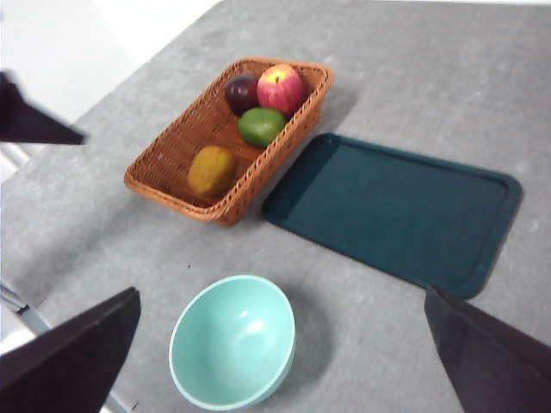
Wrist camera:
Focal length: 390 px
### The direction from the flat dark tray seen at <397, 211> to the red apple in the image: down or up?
up

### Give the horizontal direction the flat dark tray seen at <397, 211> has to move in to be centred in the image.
left

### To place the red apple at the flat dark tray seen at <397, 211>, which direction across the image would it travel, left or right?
right

